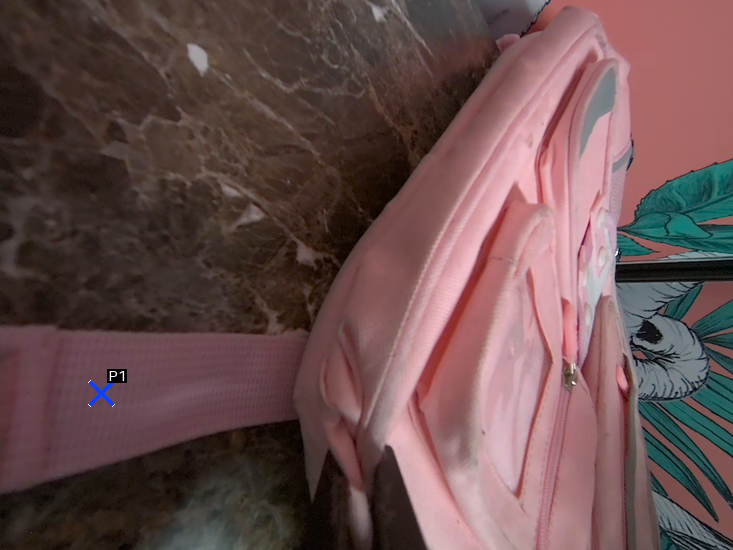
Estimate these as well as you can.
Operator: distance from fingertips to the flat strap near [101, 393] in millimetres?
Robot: 66
